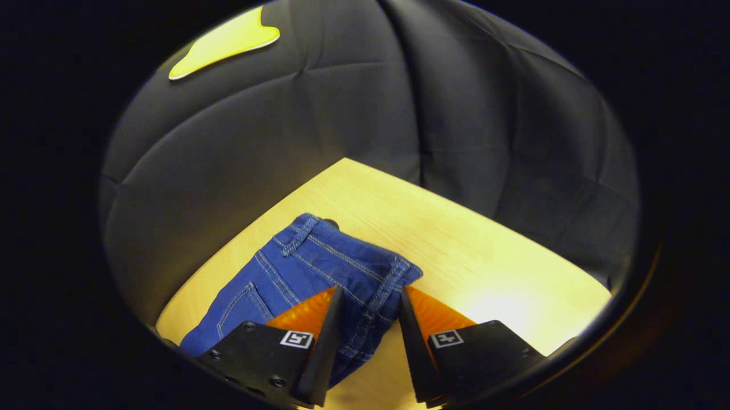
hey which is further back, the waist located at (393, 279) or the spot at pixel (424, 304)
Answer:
Looks like the waist located at (393, 279).
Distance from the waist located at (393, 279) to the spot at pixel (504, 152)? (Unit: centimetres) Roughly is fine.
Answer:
53 centimetres
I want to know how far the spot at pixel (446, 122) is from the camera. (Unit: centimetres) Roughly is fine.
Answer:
Somewhere near 42 centimetres.
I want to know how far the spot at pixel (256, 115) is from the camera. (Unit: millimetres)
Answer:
That's 200 millimetres.
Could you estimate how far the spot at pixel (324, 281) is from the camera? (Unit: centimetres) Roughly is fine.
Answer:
I'd say 17 centimetres.
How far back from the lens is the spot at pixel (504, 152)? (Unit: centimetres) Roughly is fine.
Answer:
Somewhere near 40 centimetres.
